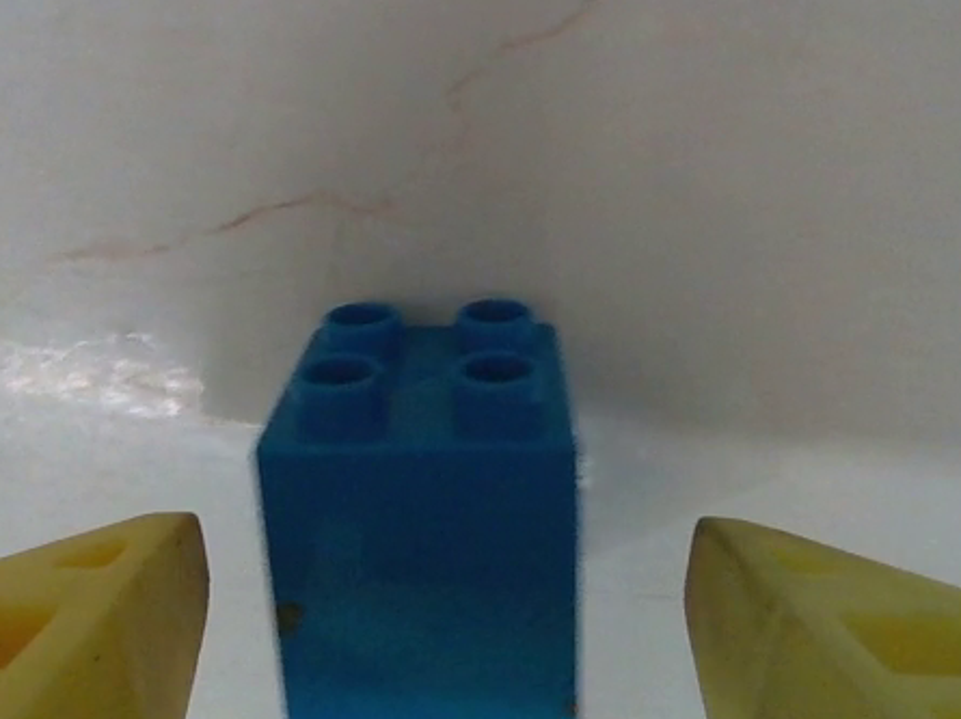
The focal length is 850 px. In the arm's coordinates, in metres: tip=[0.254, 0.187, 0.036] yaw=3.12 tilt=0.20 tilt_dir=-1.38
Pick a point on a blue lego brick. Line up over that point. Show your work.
Blue lego brick: pixel (420, 502)
Where the gripper would land: (448, 558)
Offset right in the picture: about -0.002 m
Offset up in the picture: about 0.013 m
Picture right, in the arm's axes = (cos(yaw), sin(yaw)) = (cos(3.12), sin(3.12)) = (-1.000, 0.022)
Picture up, in the arm's axes = (-sin(yaw), cos(yaw)) = (-0.022, -1.000)
Move = offset right * picture right + offset up * picture up = -0.002 * (-1.000, 0.022) + 0.013 * (-0.022, -1.000) = (0.002, -0.013) m
Target = tip + move = (0.254, 0.187) + (0.002, -0.013) = (0.256, 0.174) m
Distance to move = sqrt(0.002^2 + (-0.013)^2) = 0.013 m
Lined up before the move (within 0.02 m)? 0.013 < 0.02, so yes
